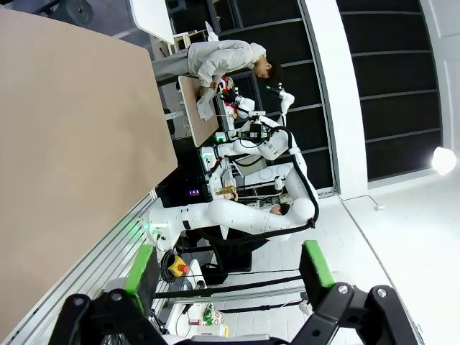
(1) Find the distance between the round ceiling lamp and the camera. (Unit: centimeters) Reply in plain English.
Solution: The distance from the camera to the round ceiling lamp comes out to 345.7 cm.
